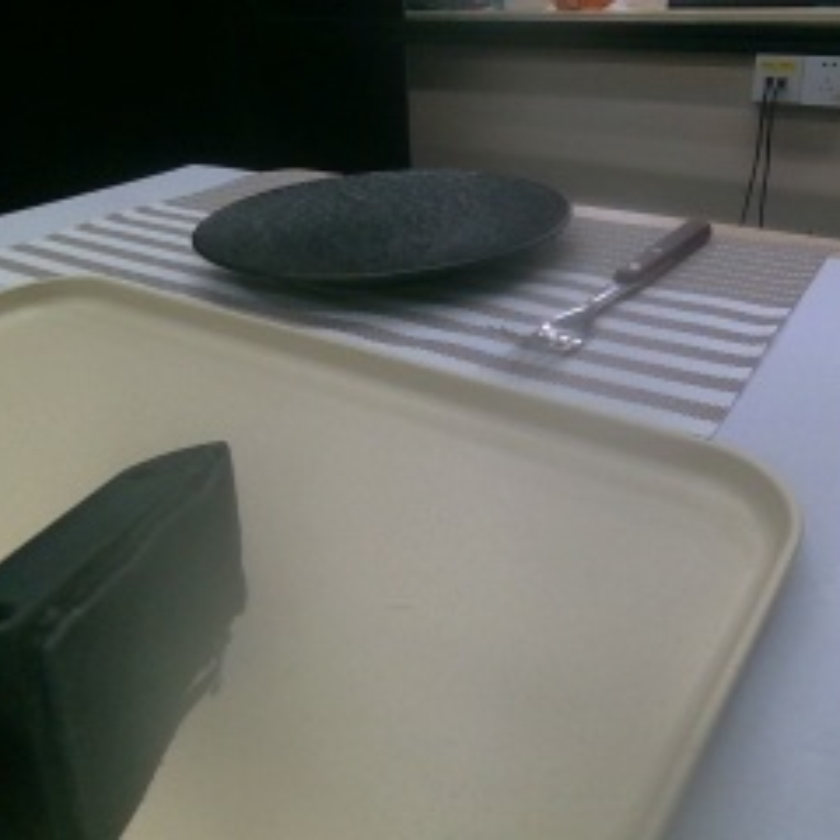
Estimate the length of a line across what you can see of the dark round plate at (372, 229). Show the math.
Real span ≈ 19.9 cm
Edges: (193, 237), (567, 217)
Span in pixels = √((567 − 193)² + (237 − 217)²) = 375 px
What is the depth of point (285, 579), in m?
0.200
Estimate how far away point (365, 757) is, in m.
0.153
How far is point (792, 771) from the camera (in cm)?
15.1
